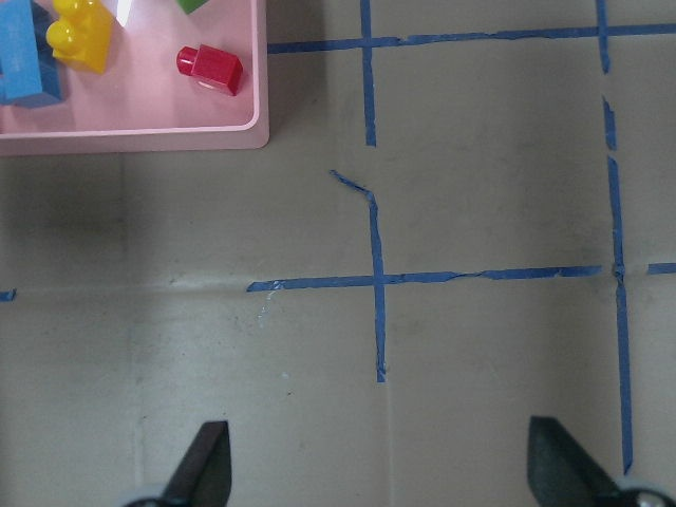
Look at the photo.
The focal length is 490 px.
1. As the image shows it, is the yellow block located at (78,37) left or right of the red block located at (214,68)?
left
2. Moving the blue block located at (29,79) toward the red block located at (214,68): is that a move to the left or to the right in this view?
right
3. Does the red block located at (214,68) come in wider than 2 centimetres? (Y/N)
Y
